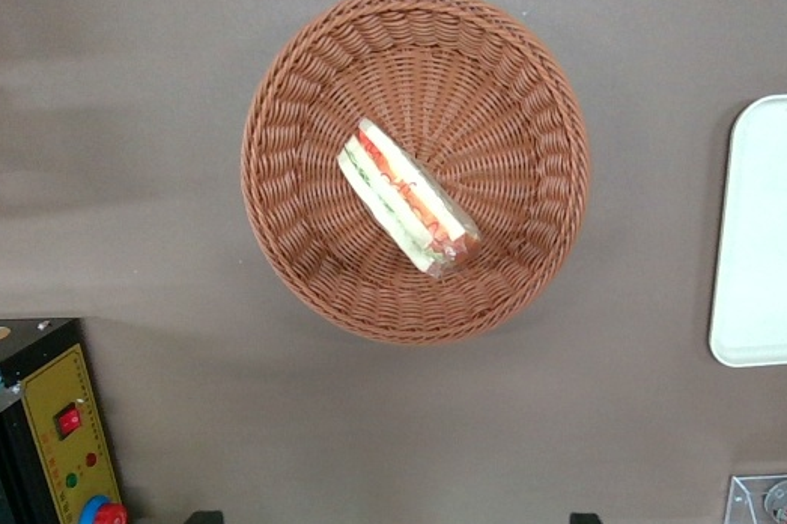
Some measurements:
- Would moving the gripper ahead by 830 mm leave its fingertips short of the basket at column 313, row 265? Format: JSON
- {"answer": false}
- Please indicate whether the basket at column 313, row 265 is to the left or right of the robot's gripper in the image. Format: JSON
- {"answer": "left"}
